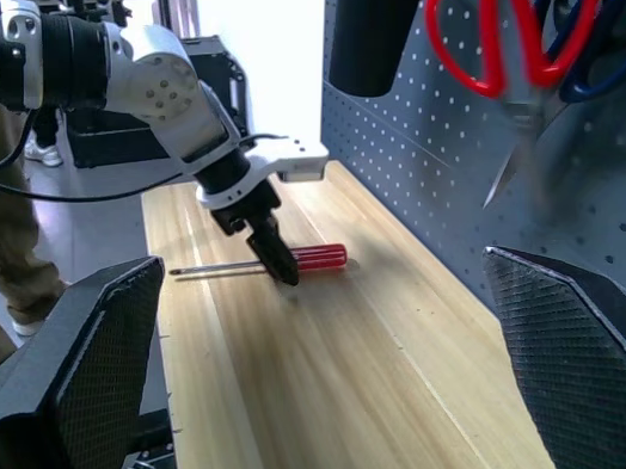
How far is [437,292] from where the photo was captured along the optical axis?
46.2cm

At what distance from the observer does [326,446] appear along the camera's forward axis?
0.32 meters

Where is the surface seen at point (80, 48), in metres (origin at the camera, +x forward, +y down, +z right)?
(0.290, -0.120, -0.149)

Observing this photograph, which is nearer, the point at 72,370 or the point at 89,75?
the point at 72,370

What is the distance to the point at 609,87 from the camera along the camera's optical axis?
0.27 meters

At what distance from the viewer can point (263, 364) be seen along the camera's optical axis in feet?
1.26

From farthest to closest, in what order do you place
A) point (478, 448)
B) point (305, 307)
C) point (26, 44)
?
point (305, 307)
point (478, 448)
point (26, 44)

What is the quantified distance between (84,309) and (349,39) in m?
0.39

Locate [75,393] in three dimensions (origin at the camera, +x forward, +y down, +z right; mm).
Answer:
(60, 21, -32)

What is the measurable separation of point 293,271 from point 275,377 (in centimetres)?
12.3

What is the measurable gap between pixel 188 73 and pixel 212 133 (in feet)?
0.19

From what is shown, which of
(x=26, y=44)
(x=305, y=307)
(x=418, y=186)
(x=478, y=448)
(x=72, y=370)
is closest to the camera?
(x=72, y=370)

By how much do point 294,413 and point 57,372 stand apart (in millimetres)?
308

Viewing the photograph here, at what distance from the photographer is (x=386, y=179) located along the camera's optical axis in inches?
24.40

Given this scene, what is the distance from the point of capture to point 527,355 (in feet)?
0.29

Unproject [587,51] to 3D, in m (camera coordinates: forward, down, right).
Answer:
(0.275, -0.104, 0.155)

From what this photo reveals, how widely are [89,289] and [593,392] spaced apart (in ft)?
0.26

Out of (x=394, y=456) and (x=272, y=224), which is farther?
(x=272, y=224)

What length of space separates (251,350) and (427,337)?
0.15 metres

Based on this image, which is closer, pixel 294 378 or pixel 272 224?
pixel 294 378

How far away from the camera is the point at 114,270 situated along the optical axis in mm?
86

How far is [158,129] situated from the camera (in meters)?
0.36

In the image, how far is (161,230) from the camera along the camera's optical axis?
55.4 centimetres
